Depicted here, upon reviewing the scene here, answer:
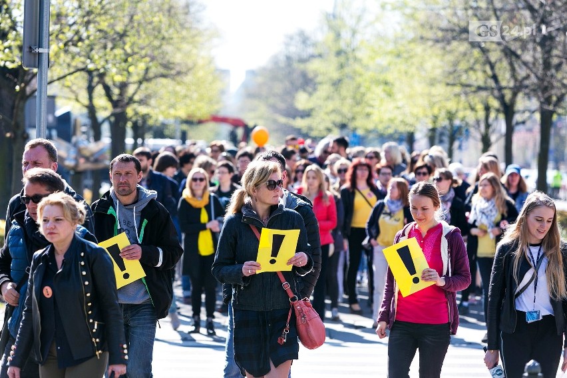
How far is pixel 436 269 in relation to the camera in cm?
1143

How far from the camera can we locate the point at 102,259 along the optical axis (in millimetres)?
9238

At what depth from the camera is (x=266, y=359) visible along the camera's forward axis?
1052 cm

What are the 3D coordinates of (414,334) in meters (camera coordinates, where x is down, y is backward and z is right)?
(0.95, -11.29, 0.85)

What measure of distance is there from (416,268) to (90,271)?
9.15 feet

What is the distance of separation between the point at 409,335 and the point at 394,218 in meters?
9.32

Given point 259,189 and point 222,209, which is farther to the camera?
point 222,209

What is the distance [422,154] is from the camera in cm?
2604

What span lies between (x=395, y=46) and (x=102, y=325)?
6195 centimetres

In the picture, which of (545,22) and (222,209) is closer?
(222,209)

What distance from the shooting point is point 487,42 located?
154 ft

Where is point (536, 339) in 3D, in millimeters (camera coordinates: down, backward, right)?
(952, -11021, 1603)

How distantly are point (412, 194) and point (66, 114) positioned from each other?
207 feet

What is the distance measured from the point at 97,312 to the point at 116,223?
2.65 metres

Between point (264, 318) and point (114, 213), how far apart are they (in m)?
1.74

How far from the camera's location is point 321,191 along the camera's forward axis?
2069 centimetres

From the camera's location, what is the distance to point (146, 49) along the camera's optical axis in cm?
4226

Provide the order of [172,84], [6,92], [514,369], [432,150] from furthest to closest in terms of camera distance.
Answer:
[172,84]
[6,92]
[432,150]
[514,369]

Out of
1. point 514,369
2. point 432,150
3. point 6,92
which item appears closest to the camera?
point 514,369

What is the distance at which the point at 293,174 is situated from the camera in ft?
80.4

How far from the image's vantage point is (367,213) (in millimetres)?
22971

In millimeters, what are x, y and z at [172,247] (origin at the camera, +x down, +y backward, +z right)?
(400, -11927, -766)

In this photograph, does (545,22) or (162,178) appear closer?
(162,178)
